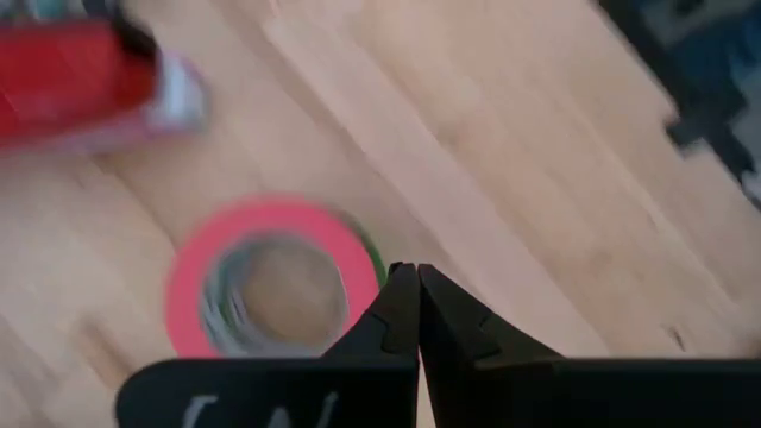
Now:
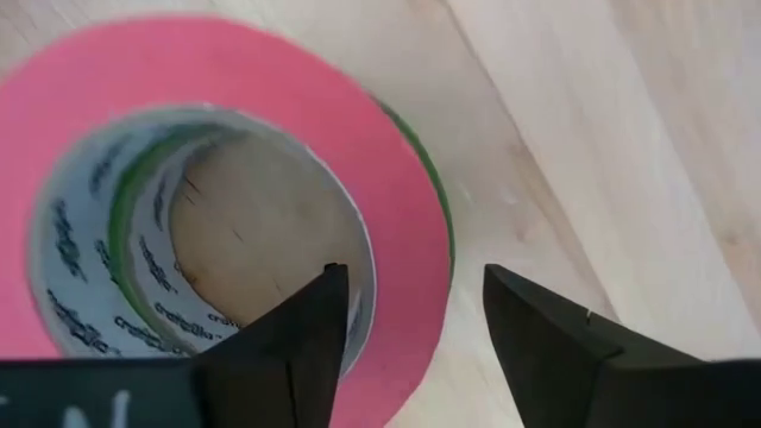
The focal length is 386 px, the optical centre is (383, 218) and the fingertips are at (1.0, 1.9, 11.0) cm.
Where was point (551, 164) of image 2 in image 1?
[442, 238]
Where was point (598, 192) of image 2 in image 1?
[472, 249]
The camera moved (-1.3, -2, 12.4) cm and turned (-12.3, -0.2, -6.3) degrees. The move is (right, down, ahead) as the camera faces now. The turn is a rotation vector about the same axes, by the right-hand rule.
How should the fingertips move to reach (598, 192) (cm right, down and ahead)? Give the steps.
Same point in image 1: (472, 249)
Lens distortion: small
Corrected for the turn = (472, 249) rotated by (12.3, 0.2, 6.3) degrees = (474, 176)
Parallax in x = 474 - 598 = -124 px
Pixels from centre = 474 - 383 = 91 px
Depth = (focal length · move right - pixels from centre · move ahead) / parallax = (386 · (-1.3) - 91 · 12.4) / (-124) = (-501.8 - 1128.4) / (-124) = -1630.2 / (-124) = 13.1 cm
Right of the camera = (x - centre x) · depth / focal length = (598 - 383) · 13.1 / 386 = 7.3 cm
Down from the camera = (y - centre y) · depth / focal length = (192 - 218) · 13.1 / 386 = -0.9 cm
From the fingertips = (right, down, depth) - fingertips = (7.3, -0.9, 13.1) - (1.0, 1.9, 11.0) = (6.3, -2.8, 2.1) cm
If I closed now, would that point be between the fingertips? no
